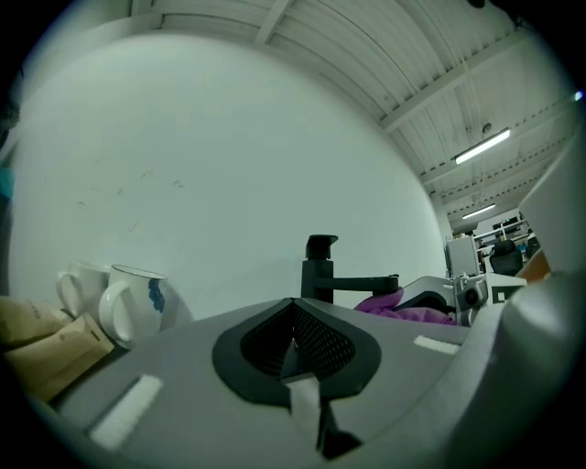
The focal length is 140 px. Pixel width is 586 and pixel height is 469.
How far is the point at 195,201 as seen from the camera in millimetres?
211

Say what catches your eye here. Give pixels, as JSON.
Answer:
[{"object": "mug", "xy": [133, 306]}]

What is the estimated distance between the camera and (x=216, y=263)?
0.677 ft

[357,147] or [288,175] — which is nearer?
[288,175]

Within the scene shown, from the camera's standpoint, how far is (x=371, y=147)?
77.3 cm

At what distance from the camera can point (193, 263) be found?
0.189 m

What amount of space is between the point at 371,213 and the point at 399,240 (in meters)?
0.271

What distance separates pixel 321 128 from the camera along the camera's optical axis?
0.504m

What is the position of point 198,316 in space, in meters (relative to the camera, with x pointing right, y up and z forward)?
(-0.148, -0.131, 0.170)

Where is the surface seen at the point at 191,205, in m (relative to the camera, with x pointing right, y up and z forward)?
(-0.177, 0.046, 0.207)

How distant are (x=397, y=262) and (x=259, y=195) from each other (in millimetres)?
623

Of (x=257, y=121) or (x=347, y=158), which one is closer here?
(x=257, y=121)

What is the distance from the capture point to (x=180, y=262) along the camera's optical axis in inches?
7.03

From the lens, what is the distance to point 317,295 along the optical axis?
201mm

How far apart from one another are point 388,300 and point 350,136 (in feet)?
2.676

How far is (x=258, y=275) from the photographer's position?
0.236 m

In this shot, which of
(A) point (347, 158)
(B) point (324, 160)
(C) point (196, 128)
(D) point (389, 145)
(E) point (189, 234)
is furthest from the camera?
(D) point (389, 145)

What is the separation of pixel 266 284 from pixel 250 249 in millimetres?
70
